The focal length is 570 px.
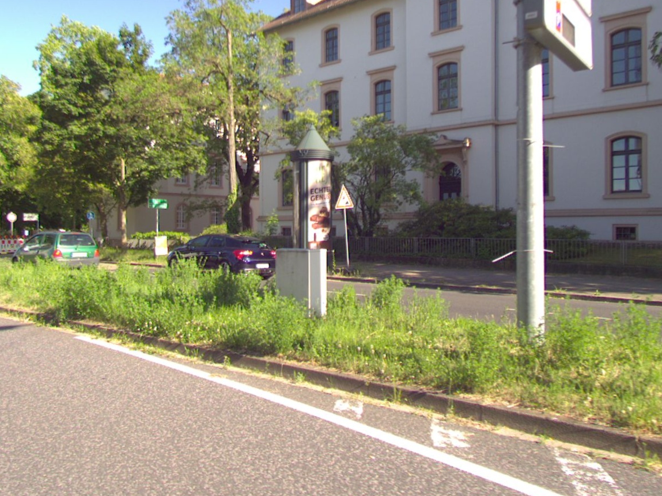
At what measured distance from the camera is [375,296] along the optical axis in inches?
324

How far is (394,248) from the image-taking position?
24.2 meters

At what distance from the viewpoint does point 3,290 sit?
11414 millimetres

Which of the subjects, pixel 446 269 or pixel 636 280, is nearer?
pixel 636 280

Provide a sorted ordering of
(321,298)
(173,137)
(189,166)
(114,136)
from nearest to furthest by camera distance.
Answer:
(321,298) < (114,136) < (173,137) < (189,166)

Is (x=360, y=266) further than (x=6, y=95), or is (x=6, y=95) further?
(x=6, y=95)

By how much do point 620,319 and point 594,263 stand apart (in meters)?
15.5

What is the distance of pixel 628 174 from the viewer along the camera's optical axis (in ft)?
94.2

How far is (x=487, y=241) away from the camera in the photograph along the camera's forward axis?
21366 mm

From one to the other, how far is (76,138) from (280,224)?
41.1 ft

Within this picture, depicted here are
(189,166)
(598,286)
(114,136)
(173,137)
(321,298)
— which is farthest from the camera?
(189,166)

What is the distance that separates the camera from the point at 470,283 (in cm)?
1720

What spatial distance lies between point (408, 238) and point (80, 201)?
20388 millimetres

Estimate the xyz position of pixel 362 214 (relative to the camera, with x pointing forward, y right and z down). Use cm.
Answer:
(3104, 165, -174)

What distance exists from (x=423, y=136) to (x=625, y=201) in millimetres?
9243

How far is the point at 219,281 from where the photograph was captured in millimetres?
8925

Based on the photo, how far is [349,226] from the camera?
25499mm

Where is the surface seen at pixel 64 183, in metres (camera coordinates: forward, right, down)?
(33.15, -15.91, -3.76)

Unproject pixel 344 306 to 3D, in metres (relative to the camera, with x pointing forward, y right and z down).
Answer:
(8.20, 0.17, 0.80)

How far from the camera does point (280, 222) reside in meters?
34.7

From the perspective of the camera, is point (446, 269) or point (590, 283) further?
point (446, 269)

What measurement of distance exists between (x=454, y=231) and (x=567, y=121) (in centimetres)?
705

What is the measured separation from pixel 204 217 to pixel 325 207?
22.4 meters
